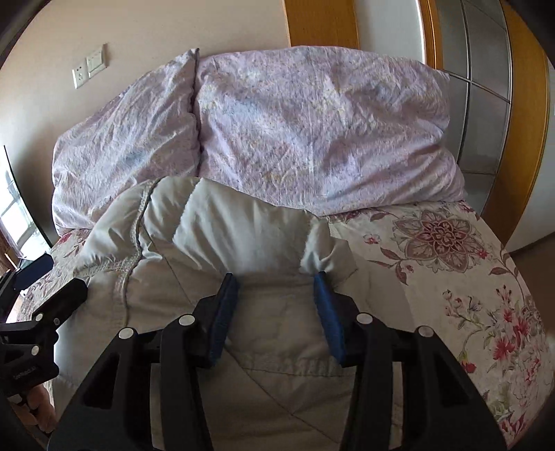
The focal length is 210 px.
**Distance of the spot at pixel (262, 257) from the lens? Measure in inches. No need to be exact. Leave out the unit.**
5

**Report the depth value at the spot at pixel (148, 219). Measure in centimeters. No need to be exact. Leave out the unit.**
13

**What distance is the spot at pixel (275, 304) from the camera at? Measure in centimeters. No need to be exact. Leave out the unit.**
12

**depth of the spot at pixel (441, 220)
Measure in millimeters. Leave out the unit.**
319

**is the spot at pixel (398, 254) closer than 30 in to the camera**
Yes.

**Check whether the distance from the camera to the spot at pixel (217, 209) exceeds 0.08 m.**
Yes.

